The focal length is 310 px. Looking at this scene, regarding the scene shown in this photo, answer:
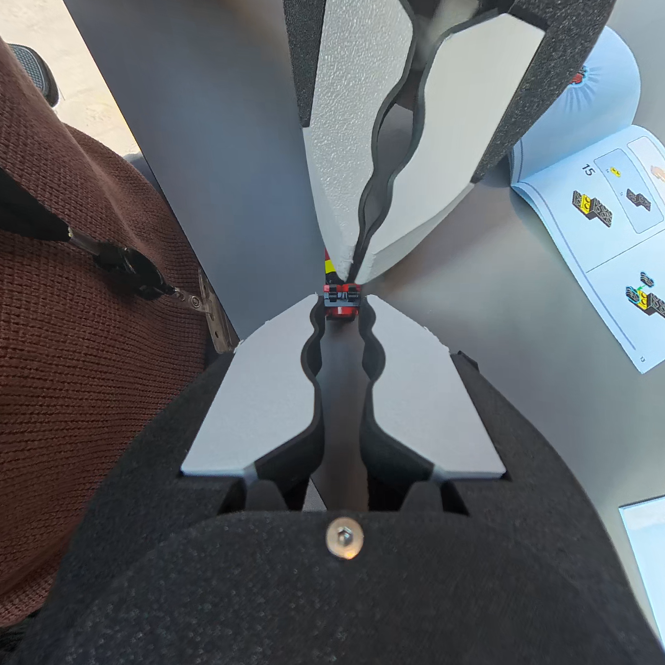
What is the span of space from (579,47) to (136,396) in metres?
0.245

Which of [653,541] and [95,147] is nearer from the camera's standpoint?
[653,541]

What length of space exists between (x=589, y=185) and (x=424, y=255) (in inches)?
4.49

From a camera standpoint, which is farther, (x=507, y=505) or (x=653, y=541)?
(x=653, y=541)

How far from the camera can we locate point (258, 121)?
192 mm

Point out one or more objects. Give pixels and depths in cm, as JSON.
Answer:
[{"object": "brown sweater", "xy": [56, 315], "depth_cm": 14.2}, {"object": "open instruction booklet", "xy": [620, 243], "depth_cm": 18.2}]

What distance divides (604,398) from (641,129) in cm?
18.1

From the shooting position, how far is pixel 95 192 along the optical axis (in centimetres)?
18.2

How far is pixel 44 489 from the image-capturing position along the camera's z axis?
5.89 inches

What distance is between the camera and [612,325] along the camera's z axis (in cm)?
17.4

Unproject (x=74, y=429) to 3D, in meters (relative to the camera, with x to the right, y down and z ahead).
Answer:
(-0.124, 0.046, 0.155)

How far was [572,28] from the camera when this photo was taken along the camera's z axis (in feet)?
0.262

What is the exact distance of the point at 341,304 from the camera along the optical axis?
13.3 centimetres

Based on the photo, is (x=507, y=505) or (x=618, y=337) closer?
(x=507, y=505)

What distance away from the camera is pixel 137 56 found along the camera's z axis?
0.646ft

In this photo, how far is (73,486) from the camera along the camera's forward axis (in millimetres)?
165

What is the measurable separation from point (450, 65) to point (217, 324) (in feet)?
0.630

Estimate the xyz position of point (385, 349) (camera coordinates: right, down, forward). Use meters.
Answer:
(0.017, 0.005, 0.095)
